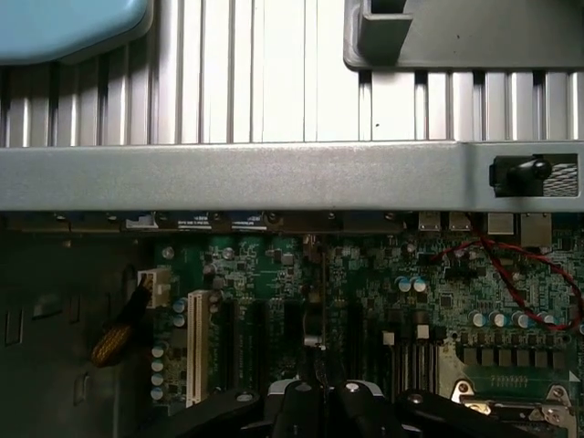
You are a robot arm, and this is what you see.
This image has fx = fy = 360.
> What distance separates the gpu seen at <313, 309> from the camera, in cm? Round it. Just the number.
23
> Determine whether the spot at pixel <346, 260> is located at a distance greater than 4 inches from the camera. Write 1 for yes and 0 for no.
1
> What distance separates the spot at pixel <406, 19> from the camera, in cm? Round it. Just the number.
21
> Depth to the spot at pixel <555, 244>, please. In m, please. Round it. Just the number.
0.22
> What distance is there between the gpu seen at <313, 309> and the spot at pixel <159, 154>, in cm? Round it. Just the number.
16
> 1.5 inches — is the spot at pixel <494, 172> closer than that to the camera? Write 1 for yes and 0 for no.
0
